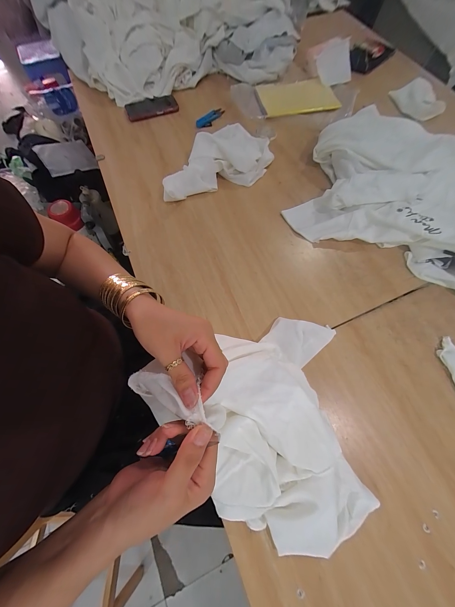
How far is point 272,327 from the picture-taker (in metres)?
0.411

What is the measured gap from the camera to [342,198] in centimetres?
47.5

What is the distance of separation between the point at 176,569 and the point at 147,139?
1640mm

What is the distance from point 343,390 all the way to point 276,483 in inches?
7.89

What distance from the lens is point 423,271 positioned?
45.8cm

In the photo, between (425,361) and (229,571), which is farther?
(229,571)

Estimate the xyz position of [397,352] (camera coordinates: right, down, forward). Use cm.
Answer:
(33.6, 9.6, 40.5)

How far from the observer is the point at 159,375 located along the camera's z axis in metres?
0.209

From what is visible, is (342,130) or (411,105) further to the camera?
(411,105)

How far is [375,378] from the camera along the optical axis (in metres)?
0.388

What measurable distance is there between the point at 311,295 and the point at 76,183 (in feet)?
3.221

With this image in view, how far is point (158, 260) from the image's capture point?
480 mm

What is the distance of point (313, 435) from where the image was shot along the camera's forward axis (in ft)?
0.989

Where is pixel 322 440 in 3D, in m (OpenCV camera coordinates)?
(0.140, 0.201, 0.300)

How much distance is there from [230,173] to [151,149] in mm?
285

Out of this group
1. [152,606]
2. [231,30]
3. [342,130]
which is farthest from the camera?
[152,606]

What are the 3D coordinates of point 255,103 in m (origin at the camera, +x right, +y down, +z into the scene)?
(0.090, -0.644, 0.661)

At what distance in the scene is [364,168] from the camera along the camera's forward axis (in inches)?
20.08

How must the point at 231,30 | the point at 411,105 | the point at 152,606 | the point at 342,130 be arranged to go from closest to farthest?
the point at 342,130, the point at 411,105, the point at 231,30, the point at 152,606

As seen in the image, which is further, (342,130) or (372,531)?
(342,130)

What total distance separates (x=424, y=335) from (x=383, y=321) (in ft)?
0.265

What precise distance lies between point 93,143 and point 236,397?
826 millimetres

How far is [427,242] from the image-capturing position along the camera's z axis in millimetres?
442
